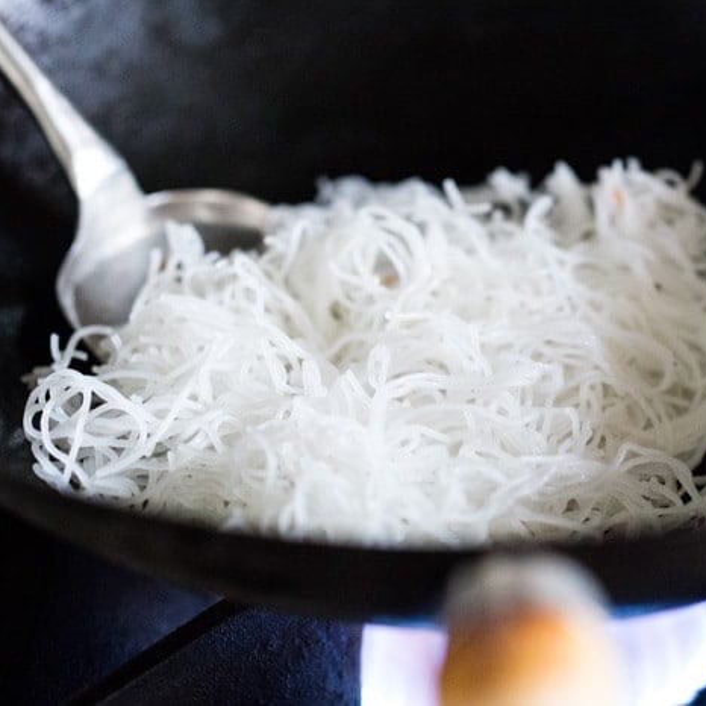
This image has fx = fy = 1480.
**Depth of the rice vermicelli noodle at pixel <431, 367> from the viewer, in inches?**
15.0 in

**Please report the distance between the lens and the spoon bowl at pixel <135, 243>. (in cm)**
41.4 cm

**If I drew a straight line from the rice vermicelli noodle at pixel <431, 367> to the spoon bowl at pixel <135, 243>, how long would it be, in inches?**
3.7 in

